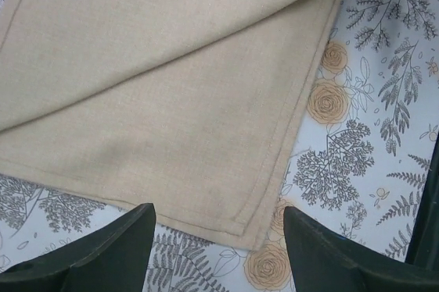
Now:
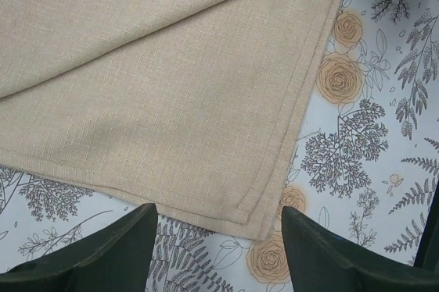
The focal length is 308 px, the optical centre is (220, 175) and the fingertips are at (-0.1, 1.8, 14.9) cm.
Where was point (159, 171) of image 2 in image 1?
[164, 186]
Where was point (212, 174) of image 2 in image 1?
[211, 189]
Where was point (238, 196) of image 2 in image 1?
[235, 210]
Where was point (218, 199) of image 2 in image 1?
[217, 212]
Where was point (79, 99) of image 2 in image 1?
[94, 122]
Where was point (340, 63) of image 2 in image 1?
[328, 88]
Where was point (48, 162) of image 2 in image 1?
[65, 177]
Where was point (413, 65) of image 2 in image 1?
[395, 88]
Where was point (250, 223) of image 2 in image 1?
[246, 235]
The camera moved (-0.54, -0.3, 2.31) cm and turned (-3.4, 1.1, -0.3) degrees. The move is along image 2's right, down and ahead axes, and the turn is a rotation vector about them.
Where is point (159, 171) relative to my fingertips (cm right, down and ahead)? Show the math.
In image 1: (164, 186)
Lens distortion: small
Without the rotation = (164, 186) rotated by (3.4, -1.1, 0.3) degrees = (158, 167)
Disparity in y = 167 - 171 = -4 px, too small to triangulate
Depth by eye ≈ 21.6 cm
Right of the camera = (x - centre x) × depth / focal length = (159 - 220) × 21.6 / 308 = -4.3 cm
Down from the camera = (y - centre y) × depth / focal length = (171 - 175) × 21.6 / 308 = -0.3 cm
From the fingertips = (right, down, depth) - fingertips = (-4.3, -0.3, 21.6) - (-0.1, 1.8, 14.9) = (-4.2, -2.1, 6.7) cm
Between the fingers? no
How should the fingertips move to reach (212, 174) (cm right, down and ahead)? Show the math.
In image 1: (211, 189)
Lens distortion: small
Without the rotation = (211, 189) rotated by (3.4, -1.1, 0.3) degrees = (205, 171)
Disparity in x = 205 - 212 = -7 px, too small to triangulate
Depth by eye ≈ 22.0 cm
Right of the camera = (x - centre x) × depth / focal length = (212 - 220) × 22.0 / 308 = -0.6 cm
Down from the camera = (y - centre y) × depth / focal length = (174 - 175) × 22.0 / 308 = -0.1 cm
From the fingertips = (right, down, depth) - fingertips = (-0.6, -0.1, 22.0) - (-0.1, 1.8, 14.9) = (-0.5, -1.9, 7.1) cm
Between the fingers? no
